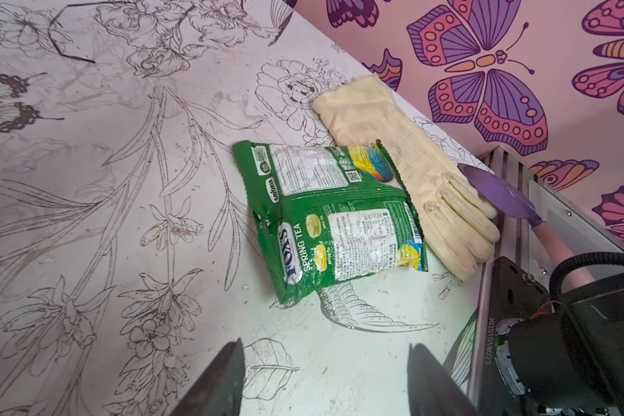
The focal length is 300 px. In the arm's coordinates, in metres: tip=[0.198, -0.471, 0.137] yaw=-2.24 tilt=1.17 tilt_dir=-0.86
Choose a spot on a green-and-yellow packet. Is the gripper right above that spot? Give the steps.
Green-and-yellow packet: at (329, 214)
Where the gripper would land: (244, 400)
Gap right in the picture ≈ 0.039 m
Gap up in the picture ≈ 0.112 m
Picture right, in the arm's axes = (cos(yaw), sin(yaw)) = (cos(-2.24), sin(-2.24)) = (-0.620, -0.784)
Picture up, in the arm's axes = (-sin(yaw), cos(yaw)) = (0.784, -0.620)
Move = gap right * picture right + gap up * picture up = 0.039 * (-0.620, -0.784) + 0.112 * (0.784, -0.620) = (0.064, -0.100) m
Goal = tip + move = (0.198, -0.471) + (0.064, -0.100) = (0.262, -0.571) m
Distance to move = sqrt(0.064^2 + (-0.100)^2) = 0.119 m
Lined up (within 0.02 m)? 0.119 >= 0.02, so no
